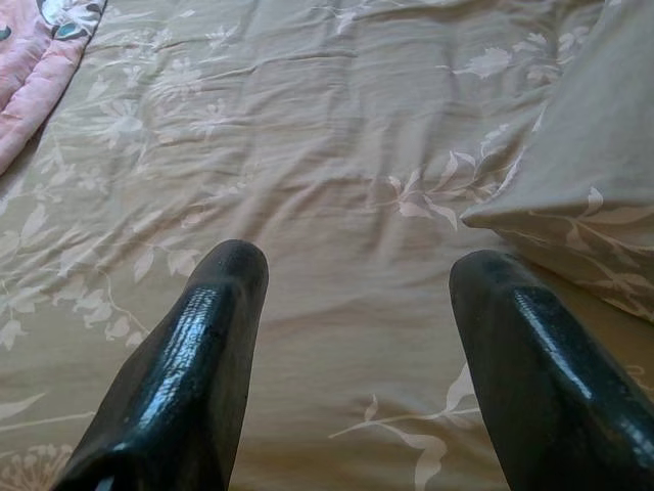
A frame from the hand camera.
Can you tell me whether the spot at x=466, y=247 or the spot at x=547, y=219 is closer to the camera? -> The spot at x=547, y=219.
Can you tell me whether the spot at x=623, y=261 or the spot at x=129, y=246 is closer to the camera? -> The spot at x=623, y=261.
Can you tell me whether the spot at x=321, y=461 or the spot at x=444, y=158 is closer to the camera? -> The spot at x=321, y=461.
Depth reading at the spot at x=484, y=124? -> 48.4 cm.
